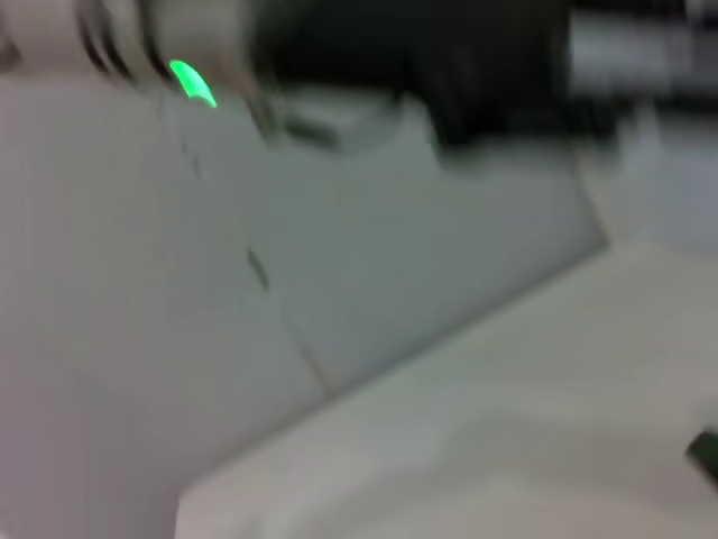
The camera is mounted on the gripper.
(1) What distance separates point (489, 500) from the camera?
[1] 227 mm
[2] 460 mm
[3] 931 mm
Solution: [2]
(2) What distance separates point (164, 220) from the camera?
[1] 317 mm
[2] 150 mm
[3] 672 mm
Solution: [3]
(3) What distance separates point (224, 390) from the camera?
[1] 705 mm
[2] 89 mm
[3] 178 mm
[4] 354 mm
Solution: [1]
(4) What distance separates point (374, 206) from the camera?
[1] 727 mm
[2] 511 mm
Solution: [1]
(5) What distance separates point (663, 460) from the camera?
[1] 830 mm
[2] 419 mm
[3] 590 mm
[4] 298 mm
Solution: [2]
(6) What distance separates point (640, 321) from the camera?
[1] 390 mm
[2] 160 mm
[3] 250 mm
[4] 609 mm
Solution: [4]
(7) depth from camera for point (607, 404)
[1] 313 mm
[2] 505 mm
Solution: [2]
